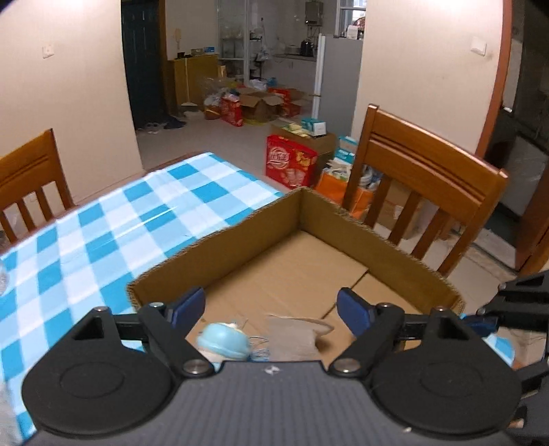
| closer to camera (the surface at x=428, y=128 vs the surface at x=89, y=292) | The surface at x=89, y=292 |
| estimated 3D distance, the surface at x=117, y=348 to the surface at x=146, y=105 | 153.9 inches |
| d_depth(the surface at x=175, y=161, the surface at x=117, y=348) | 19.5 inches |
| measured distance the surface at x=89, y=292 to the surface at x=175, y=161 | 14.5 inches |
